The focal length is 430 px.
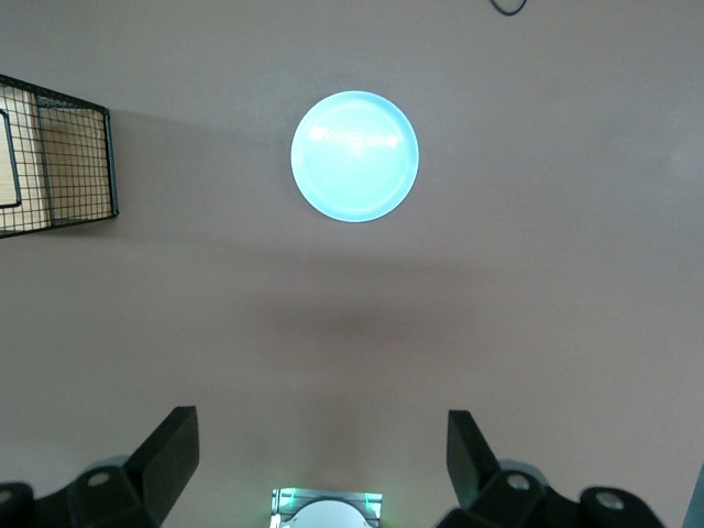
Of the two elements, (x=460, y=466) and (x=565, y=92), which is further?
(x=565, y=92)

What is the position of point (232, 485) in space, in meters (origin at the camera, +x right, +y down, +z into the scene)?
(-0.216, 0.388, 0.746)

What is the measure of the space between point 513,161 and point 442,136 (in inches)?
4.50

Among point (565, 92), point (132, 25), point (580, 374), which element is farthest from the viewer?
point (580, 374)

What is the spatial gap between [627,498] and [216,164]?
2.067ft

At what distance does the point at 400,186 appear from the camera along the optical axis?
63.5cm

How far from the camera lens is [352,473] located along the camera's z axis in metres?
0.749

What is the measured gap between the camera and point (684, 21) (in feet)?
1.991

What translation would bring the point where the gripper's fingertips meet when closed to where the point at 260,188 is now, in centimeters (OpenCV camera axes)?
(-13.1, -17.5, 47.5)

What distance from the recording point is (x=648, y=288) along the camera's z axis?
694 mm

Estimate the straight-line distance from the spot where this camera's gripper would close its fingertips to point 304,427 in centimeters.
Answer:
60.7

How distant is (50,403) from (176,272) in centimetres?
31.9

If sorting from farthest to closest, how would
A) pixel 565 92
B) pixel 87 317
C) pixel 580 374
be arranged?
pixel 580 374
pixel 87 317
pixel 565 92

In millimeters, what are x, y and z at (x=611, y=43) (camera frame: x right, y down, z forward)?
(371, -322, 610)

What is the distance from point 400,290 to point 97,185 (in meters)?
0.477

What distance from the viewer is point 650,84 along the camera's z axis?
0.624 metres

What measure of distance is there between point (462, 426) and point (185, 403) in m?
0.682

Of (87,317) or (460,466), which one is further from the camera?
(87,317)

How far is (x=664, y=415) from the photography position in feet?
2.447

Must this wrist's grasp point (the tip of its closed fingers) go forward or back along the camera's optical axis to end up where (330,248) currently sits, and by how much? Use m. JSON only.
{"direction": "forward", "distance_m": 0.498}

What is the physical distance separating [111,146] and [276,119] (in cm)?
24.5

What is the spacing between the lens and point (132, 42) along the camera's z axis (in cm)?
58.9

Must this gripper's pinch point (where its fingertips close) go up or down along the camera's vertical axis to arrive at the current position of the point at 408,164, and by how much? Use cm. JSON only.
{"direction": "up", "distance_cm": 20.9}

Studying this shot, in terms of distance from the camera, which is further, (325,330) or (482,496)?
(325,330)

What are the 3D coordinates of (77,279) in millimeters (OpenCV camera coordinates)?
(-432, 22, 658)

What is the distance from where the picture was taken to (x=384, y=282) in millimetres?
676

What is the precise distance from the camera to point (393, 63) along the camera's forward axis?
60.7 centimetres
